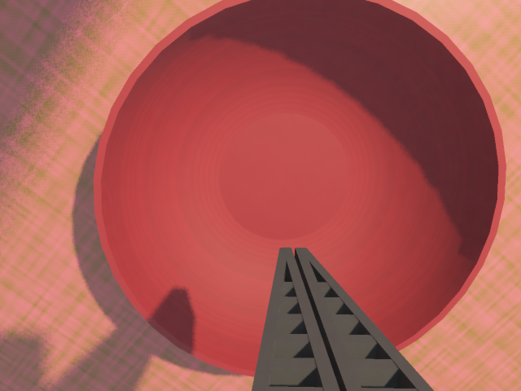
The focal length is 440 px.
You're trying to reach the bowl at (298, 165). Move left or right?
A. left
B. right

B

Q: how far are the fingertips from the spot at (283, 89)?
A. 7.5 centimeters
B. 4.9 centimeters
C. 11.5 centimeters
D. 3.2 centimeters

C

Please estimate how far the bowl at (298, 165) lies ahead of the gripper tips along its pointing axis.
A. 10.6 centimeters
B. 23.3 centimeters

A

